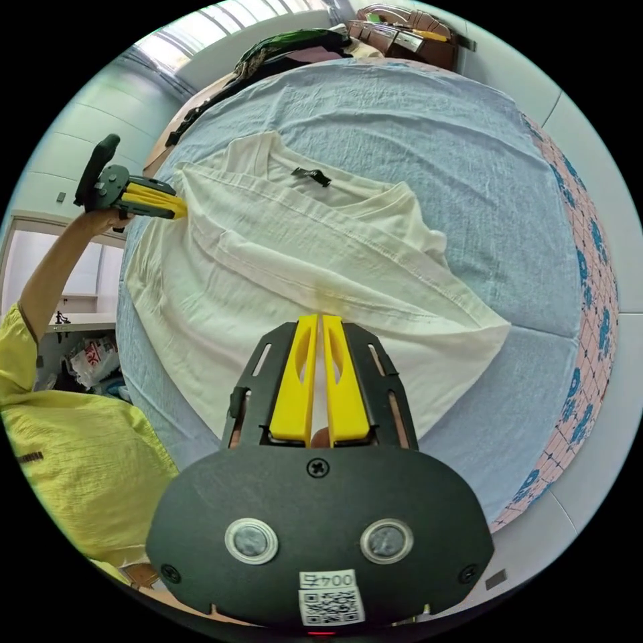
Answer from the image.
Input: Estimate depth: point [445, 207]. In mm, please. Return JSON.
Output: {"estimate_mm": 174}
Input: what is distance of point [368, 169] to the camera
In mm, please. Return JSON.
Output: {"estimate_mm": 196}
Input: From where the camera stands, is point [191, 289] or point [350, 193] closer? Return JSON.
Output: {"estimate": "point [350, 193]"}
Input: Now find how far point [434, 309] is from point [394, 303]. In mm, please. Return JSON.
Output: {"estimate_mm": 44}
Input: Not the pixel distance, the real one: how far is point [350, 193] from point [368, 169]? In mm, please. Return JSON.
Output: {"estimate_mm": 52}
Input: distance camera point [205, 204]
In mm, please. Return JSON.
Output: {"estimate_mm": 267}
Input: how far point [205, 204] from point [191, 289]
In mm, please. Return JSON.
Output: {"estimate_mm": 163}
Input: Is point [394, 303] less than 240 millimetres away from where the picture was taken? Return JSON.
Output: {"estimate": true}
